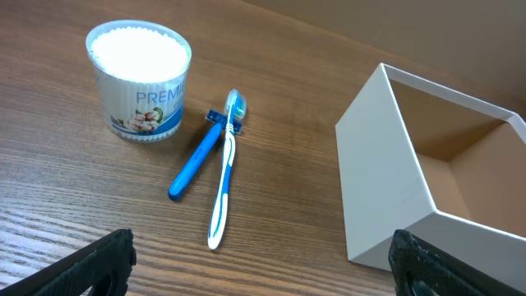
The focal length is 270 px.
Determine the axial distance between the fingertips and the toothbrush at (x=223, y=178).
~14.0 cm
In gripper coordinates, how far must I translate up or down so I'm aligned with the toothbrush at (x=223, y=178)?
down 6.1 cm
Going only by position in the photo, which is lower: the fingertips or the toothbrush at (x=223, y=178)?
the fingertips
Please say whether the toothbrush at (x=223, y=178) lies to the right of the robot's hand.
no
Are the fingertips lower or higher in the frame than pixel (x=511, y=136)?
lower
